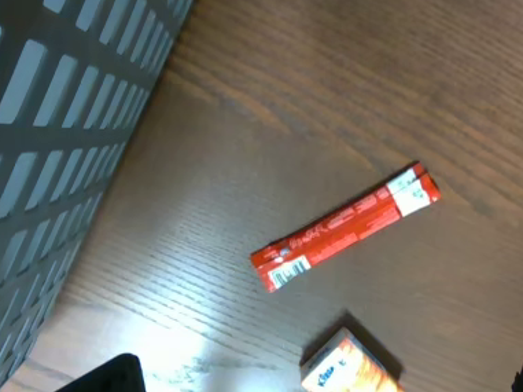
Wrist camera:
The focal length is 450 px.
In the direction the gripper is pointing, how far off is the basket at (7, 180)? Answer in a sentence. In the gripper's forward direction, the gap from the tips to the basket at (7, 180) measures 2.8 in.
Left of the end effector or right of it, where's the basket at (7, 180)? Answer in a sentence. To line up with the basket at (7, 180), the gripper must shift left.
